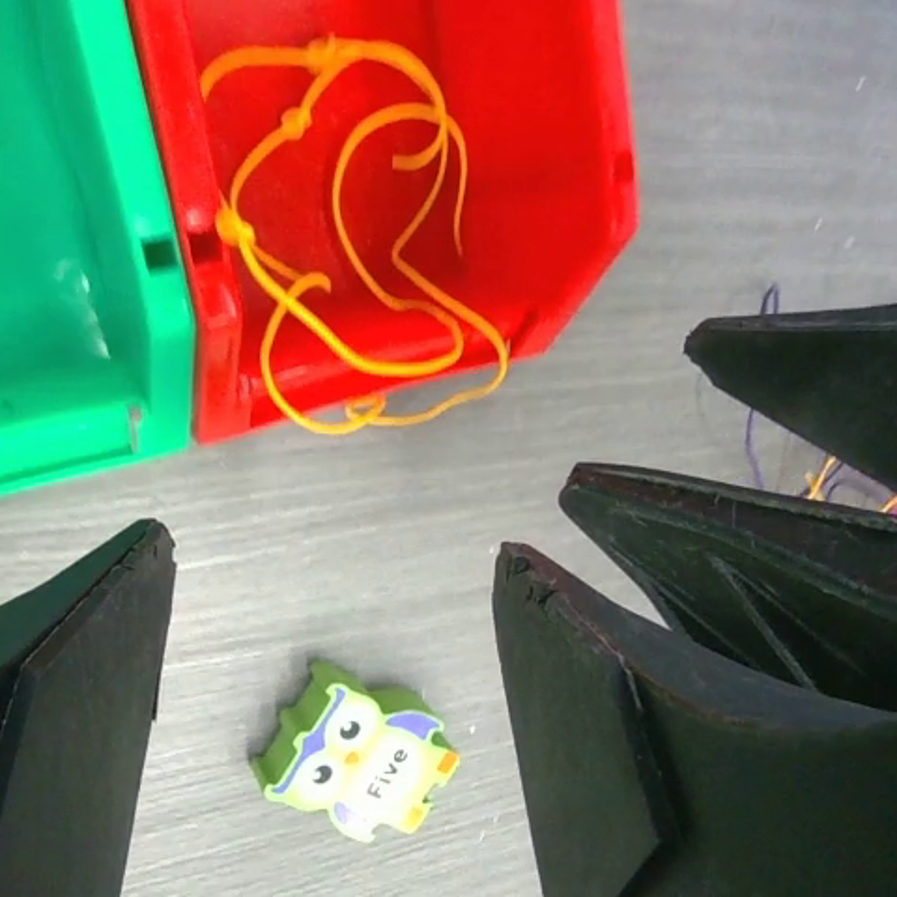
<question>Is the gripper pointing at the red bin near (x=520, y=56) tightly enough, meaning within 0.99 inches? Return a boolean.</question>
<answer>false</answer>
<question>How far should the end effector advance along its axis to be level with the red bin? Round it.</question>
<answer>6 inches</answer>
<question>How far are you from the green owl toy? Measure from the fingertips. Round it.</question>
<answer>7 inches</answer>
